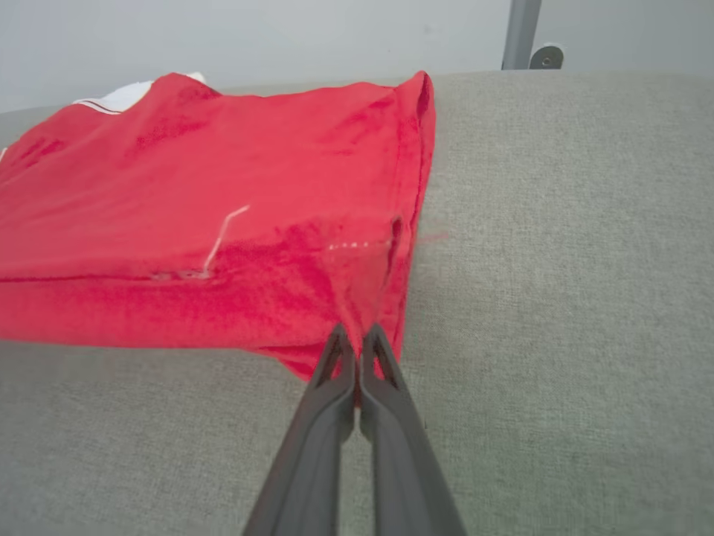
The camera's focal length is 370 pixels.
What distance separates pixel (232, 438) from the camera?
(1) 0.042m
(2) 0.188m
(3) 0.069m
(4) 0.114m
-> (2)
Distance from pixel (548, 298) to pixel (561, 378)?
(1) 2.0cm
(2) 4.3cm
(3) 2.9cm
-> (2)
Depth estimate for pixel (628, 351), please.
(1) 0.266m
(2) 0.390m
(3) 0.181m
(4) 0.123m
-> (3)
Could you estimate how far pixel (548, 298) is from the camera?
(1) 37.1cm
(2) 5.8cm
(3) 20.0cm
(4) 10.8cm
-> (3)
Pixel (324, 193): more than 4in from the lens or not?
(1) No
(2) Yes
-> (2)
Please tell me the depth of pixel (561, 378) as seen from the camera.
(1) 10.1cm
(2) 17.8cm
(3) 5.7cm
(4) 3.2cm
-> (2)
